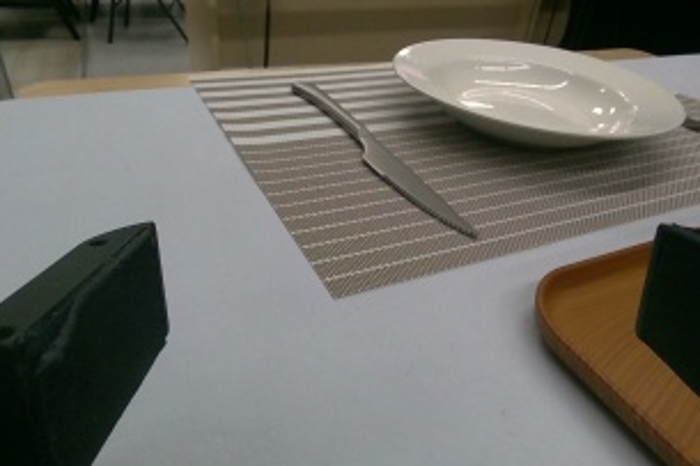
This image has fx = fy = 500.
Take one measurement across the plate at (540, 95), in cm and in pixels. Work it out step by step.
Actual size ≈ 19.7 cm
Opposite edges: (398, 72), (683, 120)
Apparent size = √((683 - 398)² + (120 - 72)²) = 289 px
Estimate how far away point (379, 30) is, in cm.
167.4
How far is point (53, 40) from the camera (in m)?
2.839
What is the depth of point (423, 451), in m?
0.159
